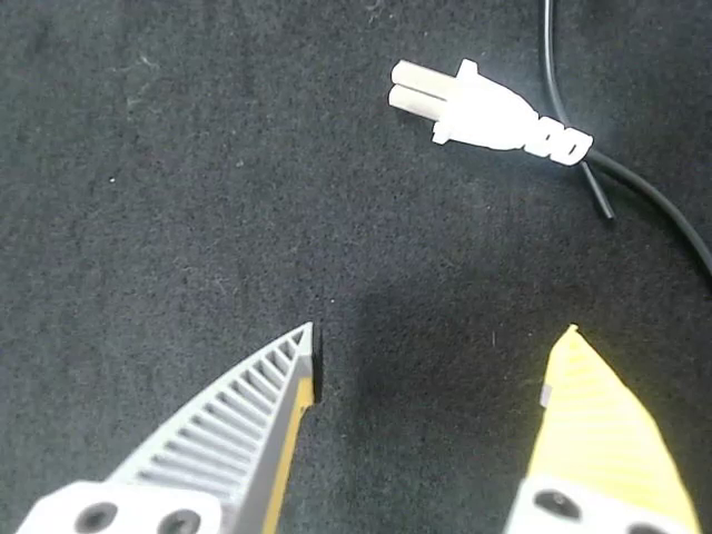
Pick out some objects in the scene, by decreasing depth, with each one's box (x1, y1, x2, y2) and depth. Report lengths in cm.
black cable: [542, 0, 615, 220]; 14.0 cm
white power plug: [389, 59, 593, 166]; 13.0 cm

